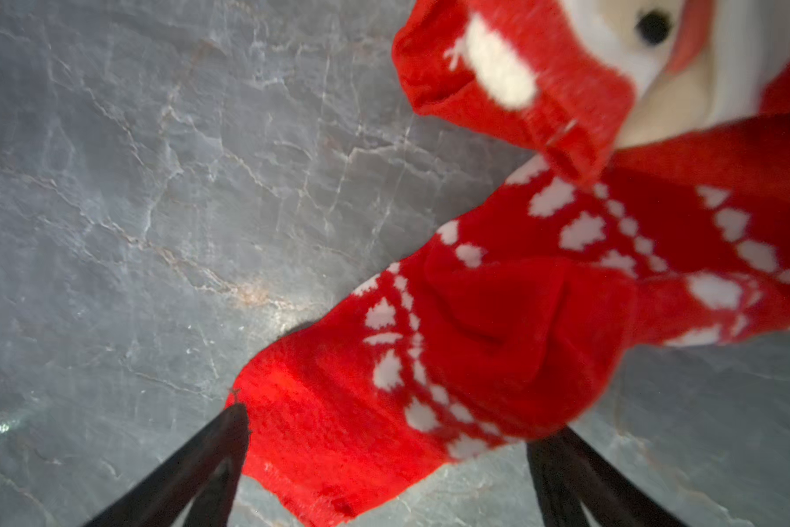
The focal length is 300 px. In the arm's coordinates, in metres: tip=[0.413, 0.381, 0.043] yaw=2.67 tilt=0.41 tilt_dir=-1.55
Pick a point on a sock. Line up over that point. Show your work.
Sock: pixel (423, 359)
Where the gripper would land: (389, 406)
Error right in the picture ≈ 0.011 m
Error up in the picture ≈ 0.018 m
Picture right, in the arm's axes = (cos(yaw), sin(yaw)) = (cos(2.67), sin(2.67)) = (-0.891, 0.454)
Picture up, in the arm's axes = (-sin(yaw), cos(yaw)) = (-0.454, -0.891)
Move = error right × picture right + error up × picture up = 0.011 × (-0.891, 0.454) + 0.018 × (-0.454, -0.891) = (-0.018, -0.011) m
Target = tip + move = (0.413, 0.381) + (-0.018, -0.011) = (0.395, 0.370) m
Distance to move = √((-0.018)² + (-0.011)²) = 0.021 m
Lined up before moving (within 0.02 m)? 0.021 ≥ 0.02, so no
